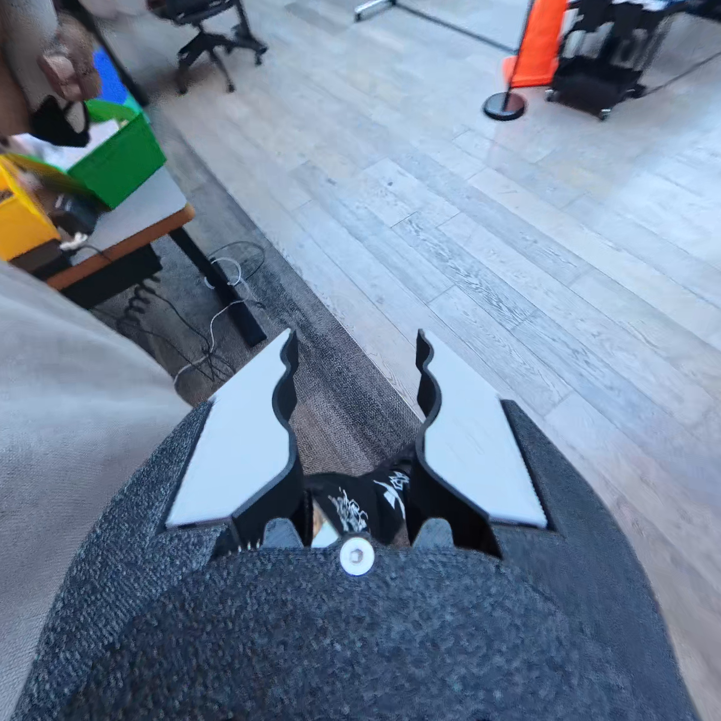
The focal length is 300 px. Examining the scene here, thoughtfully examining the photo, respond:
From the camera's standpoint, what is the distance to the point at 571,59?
170.5 centimetres

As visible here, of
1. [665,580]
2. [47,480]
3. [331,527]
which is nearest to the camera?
[47,480]

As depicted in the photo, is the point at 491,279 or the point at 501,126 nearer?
the point at 491,279

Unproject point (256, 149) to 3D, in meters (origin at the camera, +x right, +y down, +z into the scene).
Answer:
(-0.641, -1.298, 1.862)

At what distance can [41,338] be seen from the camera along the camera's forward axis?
7.28 inches

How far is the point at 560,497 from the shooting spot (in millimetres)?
65

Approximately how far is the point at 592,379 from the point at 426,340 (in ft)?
4.046

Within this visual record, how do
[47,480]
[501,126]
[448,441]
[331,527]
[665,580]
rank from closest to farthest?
[448,441] → [47,480] → [331,527] → [665,580] → [501,126]

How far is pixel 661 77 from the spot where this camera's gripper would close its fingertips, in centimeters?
285.5

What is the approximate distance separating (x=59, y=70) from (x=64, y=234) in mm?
652

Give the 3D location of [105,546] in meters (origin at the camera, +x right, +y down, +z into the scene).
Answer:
(-0.047, 0.034, 0.056)

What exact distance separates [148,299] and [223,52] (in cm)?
245.6

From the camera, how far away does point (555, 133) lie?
1637 mm

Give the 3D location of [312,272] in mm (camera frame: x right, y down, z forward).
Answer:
(-220, -409, 1404)

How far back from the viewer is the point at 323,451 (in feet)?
3.502

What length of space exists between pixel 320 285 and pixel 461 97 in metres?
1.594

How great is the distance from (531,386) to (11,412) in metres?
1.217

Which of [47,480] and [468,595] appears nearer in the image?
[468,595]

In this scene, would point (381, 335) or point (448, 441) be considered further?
point (381, 335)

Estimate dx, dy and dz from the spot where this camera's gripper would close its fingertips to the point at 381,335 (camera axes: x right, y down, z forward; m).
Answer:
(0.086, -0.087, 1.076)

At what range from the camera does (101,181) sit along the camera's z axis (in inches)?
24.81

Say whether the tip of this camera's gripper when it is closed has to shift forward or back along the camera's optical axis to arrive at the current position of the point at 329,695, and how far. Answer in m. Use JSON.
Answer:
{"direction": "back", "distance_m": 0.115}

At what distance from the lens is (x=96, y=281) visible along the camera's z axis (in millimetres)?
680

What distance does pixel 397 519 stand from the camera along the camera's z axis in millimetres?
551

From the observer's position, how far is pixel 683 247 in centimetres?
125.5

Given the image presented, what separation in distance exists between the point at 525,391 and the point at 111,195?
1289 mm

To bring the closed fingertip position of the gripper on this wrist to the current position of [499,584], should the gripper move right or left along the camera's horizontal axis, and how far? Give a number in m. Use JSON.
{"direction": "right", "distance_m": 0.022}
